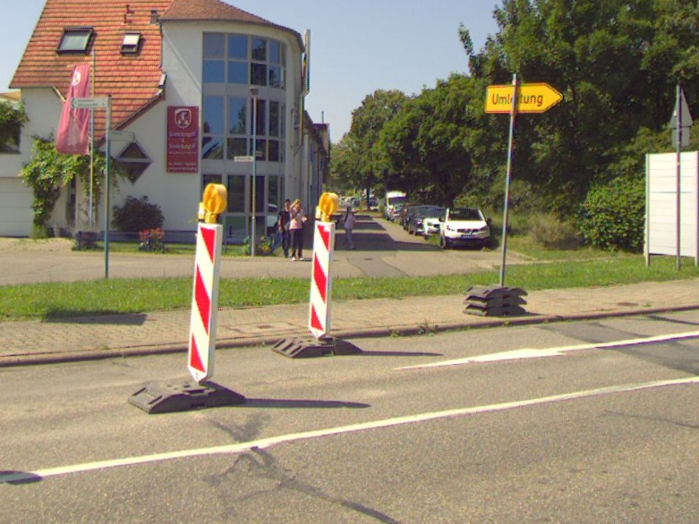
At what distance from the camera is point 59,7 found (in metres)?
35.1

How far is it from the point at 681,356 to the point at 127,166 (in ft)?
94.4

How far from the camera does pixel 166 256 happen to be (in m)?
24.1

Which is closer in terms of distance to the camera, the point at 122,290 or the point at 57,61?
the point at 122,290

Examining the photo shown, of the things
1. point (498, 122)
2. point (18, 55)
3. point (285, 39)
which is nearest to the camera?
point (498, 122)

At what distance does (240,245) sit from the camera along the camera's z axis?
2795 centimetres

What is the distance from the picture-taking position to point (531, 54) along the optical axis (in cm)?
2839

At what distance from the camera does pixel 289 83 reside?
39.5 metres

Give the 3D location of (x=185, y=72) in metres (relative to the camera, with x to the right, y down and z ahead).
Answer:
(-6.19, -6.85, 32.32)

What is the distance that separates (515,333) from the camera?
10.2m

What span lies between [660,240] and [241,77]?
58.7 feet

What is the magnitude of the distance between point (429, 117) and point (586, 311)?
90.0 ft

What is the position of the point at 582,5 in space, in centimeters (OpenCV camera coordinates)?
(740, -798, 2907)

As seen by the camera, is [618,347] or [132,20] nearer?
[618,347]

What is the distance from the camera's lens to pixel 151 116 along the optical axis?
32.1 m

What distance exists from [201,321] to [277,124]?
29.7 m

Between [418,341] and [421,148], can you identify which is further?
[421,148]

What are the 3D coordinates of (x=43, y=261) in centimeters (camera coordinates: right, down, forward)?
(-746, 2, 2079)

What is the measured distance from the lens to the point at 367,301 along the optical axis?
1178 centimetres

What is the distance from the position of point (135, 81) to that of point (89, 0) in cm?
611

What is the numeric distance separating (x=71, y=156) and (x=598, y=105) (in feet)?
57.4

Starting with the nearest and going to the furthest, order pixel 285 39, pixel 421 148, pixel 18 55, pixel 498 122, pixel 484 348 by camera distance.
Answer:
pixel 484 348 → pixel 498 122 → pixel 18 55 → pixel 285 39 → pixel 421 148

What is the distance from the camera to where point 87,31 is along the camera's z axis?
34.0m
